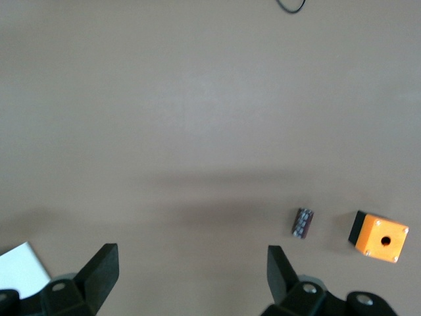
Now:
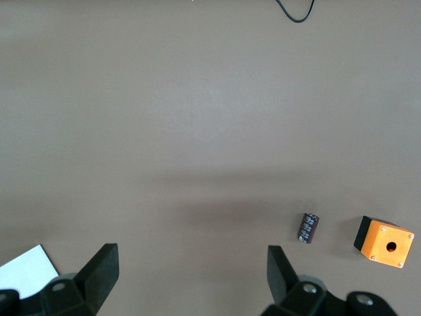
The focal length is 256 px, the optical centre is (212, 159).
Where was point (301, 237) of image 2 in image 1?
[295, 232]
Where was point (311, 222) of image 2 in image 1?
[305, 218]
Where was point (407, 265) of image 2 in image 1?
[401, 260]
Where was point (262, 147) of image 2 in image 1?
[255, 141]
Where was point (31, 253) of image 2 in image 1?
[18, 250]
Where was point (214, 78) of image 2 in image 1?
[206, 70]
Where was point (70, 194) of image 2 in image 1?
[58, 190]
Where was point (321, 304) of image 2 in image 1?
on the gripper
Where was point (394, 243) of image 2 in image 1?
[388, 238]
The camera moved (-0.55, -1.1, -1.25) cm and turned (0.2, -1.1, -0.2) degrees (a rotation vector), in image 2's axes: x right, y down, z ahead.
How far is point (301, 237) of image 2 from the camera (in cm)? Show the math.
Same point in image 1: (295, 232)
Lens distortion: small
Without the rotation = (295, 232) rotated by (-0.2, 1.1, 0.2) degrees = (300, 234)
Shift in y = 234 − 237 = -3 px, too small to triangulate
Depth ≈ 57.3 cm
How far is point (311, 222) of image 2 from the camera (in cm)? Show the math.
Same point in image 1: (305, 218)
Lens distortion: small
Without the rotation = (305, 218) rotated by (-0.2, 1.1, 0.2) degrees = (310, 220)
Shift in y = 220 − 222 = -2 px, too small to triangulate
Depth ≈ 56.2 cm
